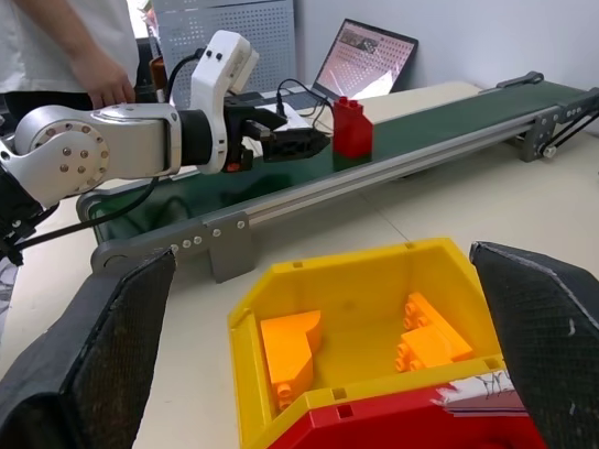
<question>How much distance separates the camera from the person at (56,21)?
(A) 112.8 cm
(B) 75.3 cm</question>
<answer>B</answer>
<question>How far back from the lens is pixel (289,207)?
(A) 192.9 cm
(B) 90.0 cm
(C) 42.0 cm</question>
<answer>C</answer>
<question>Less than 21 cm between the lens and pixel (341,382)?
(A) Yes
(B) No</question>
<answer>B</answer>
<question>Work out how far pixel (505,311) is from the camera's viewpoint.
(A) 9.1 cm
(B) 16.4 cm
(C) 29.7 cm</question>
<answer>A</answer>
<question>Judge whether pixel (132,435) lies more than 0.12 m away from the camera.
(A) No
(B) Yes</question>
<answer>A</answer>
